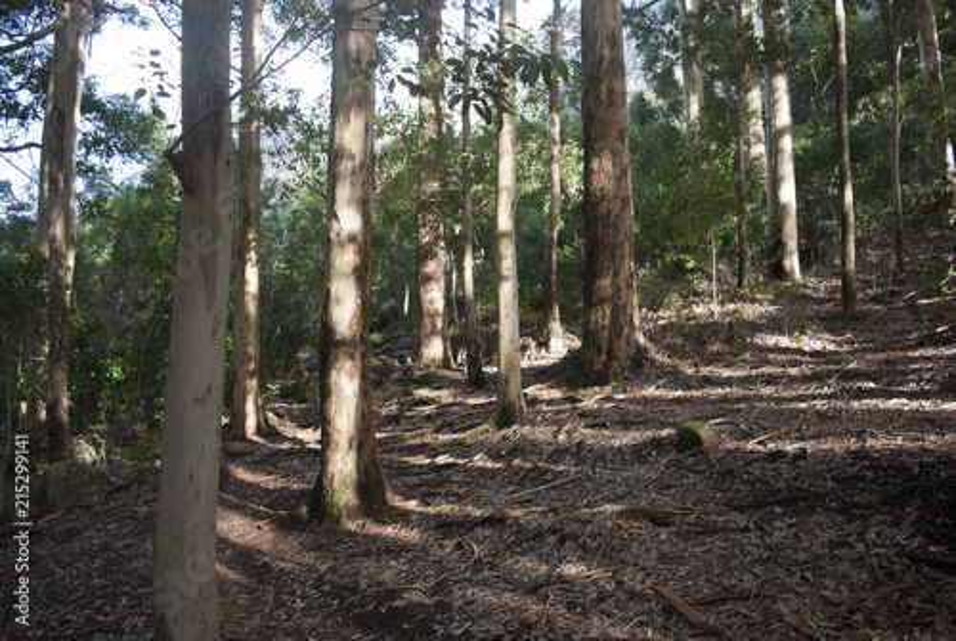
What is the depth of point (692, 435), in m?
5.445
